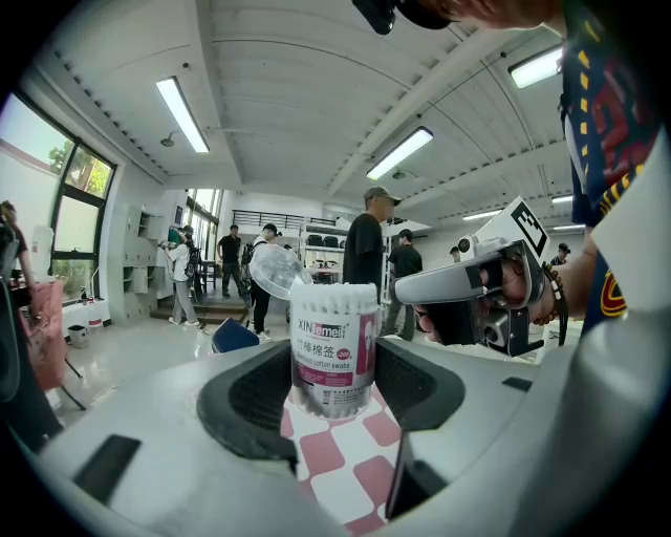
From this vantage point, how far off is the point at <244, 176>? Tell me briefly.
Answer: The distance between the lens and the point at <244, 176> is 282 centimeters.
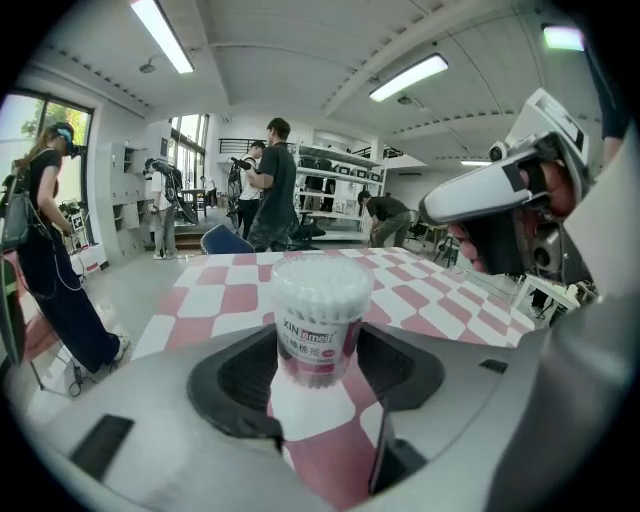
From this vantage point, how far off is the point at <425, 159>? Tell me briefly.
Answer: The distance between the lens and the point at <425, 159> is 379 centimeters.
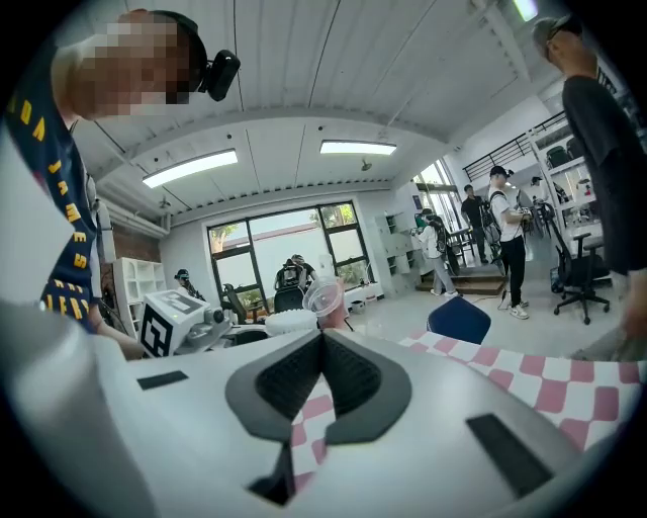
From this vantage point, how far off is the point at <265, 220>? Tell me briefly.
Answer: The distance between the lens and the point at <265, 220> is 333 centimeters.
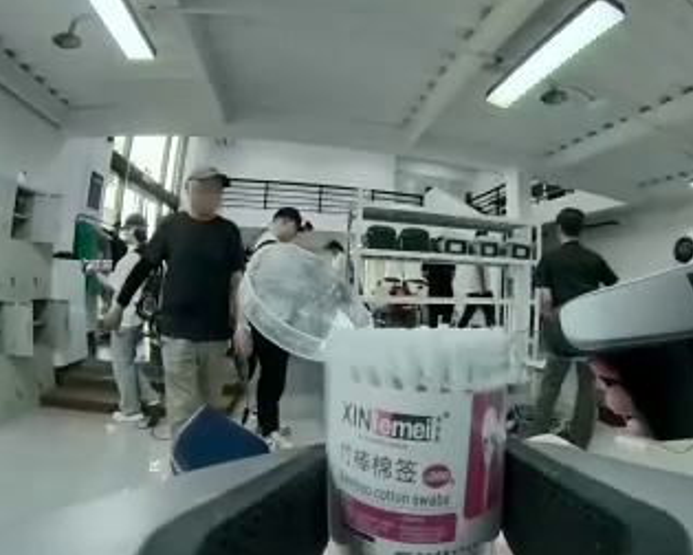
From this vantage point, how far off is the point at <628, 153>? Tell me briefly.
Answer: The distance between the lens and the point at <628, 153> is 305 centimeters.
